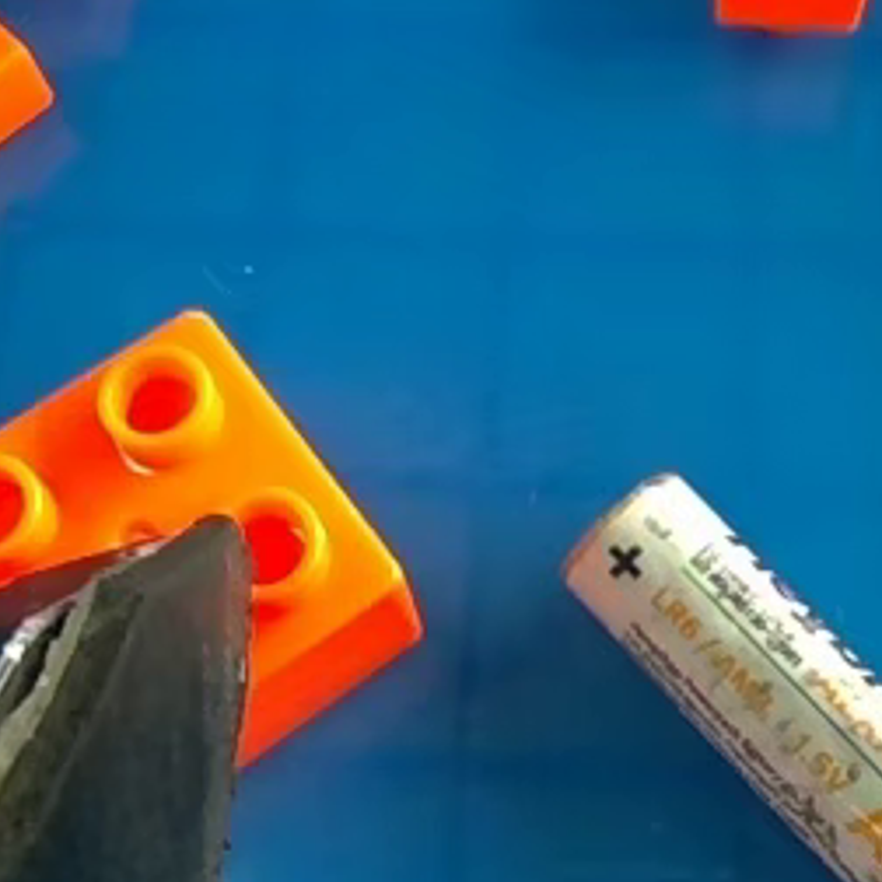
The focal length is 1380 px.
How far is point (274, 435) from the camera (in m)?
0.12
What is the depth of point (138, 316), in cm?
14.5
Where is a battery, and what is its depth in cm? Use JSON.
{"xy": [820, 736], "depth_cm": 11.5}
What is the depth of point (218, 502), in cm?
12.0
